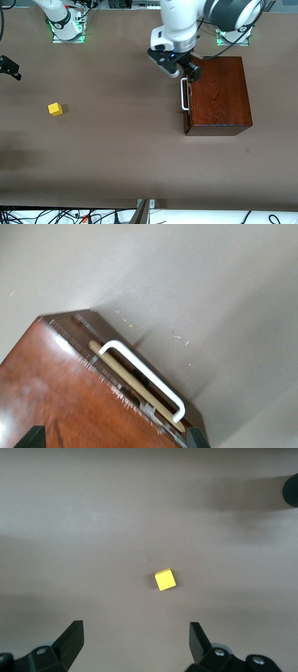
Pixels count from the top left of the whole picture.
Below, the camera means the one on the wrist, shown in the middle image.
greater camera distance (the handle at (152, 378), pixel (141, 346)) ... pixel (141, 346)
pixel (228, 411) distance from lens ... 530 millimetres
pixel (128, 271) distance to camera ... 504 millimetres
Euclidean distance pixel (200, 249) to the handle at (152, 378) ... 279 millimetres
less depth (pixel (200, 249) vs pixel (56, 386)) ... pixel (56, 386)
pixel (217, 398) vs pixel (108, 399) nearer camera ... pixel (108, 399)
